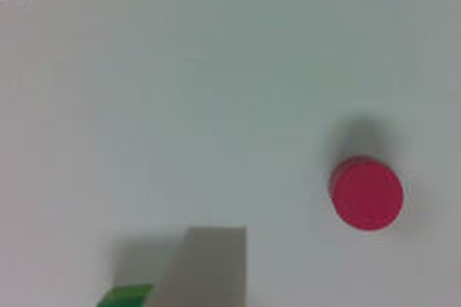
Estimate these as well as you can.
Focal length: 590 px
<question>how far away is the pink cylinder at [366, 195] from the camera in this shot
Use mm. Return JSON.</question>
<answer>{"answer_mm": 295}</answer>
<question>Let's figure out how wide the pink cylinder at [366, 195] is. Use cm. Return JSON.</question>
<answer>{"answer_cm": 3.5}</answer>
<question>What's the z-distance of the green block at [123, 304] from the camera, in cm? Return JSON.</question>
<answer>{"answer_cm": 29.8}</answer>
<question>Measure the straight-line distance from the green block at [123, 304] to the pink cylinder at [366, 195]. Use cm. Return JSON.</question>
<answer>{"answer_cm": 13.2}</answer>
